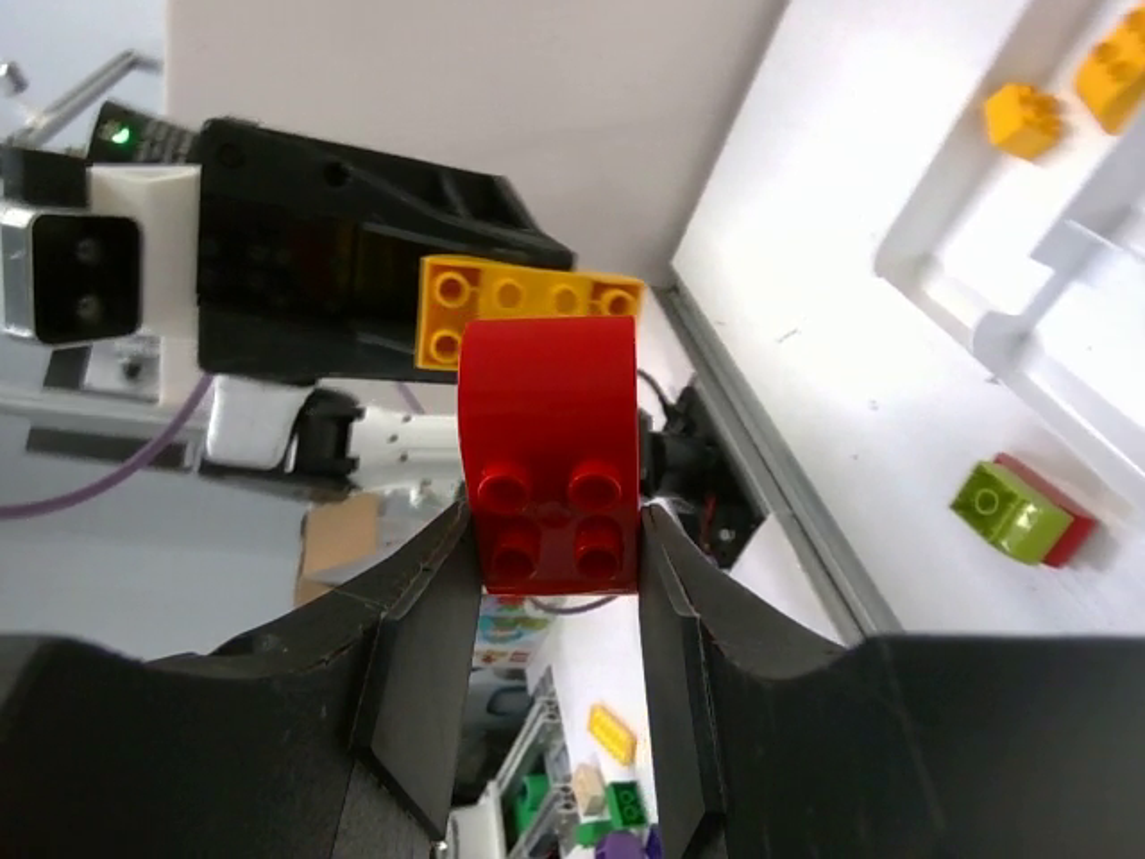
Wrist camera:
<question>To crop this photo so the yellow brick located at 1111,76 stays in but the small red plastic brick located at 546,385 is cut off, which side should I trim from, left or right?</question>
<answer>left</answer>
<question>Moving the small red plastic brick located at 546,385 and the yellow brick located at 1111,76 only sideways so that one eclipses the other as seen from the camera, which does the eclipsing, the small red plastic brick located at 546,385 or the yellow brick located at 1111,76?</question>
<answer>the small red plastic brick</answer>
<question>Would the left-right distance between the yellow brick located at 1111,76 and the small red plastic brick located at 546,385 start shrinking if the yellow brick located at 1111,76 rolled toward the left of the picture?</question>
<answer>yes</answer>
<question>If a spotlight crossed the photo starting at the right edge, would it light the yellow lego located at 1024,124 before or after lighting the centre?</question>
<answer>before</answer>
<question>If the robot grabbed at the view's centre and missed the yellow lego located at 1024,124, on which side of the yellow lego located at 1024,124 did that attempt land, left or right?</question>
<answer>left</answer>
